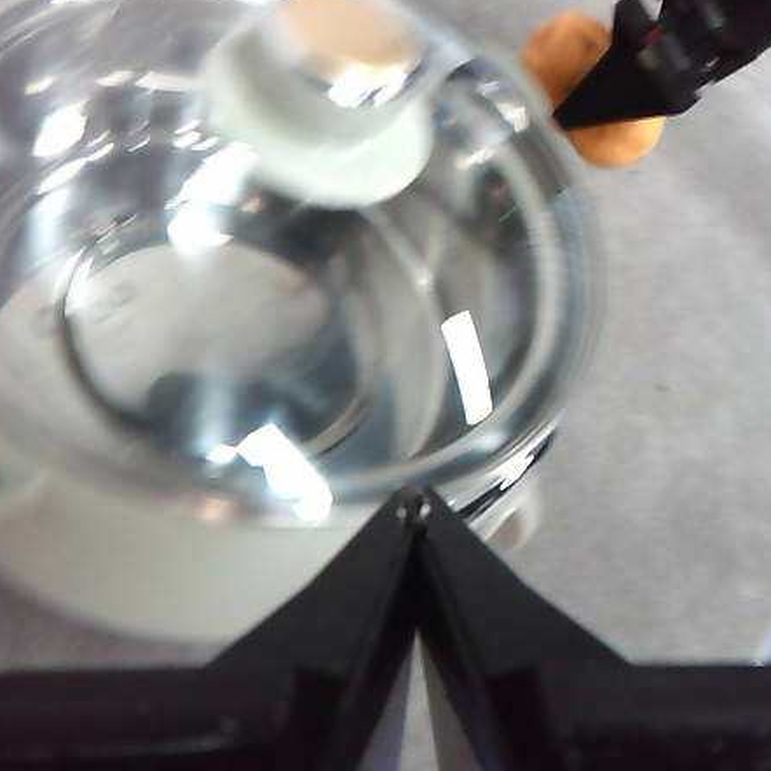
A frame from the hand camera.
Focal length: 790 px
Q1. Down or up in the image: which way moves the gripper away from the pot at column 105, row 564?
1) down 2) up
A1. 2

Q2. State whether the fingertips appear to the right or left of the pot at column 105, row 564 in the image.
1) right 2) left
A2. 1

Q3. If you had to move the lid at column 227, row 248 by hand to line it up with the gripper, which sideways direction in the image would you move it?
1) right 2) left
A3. 1

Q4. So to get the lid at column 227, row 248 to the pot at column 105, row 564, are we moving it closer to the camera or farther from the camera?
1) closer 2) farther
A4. 1

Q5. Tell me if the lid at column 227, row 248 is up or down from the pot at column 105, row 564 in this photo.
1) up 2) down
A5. 1

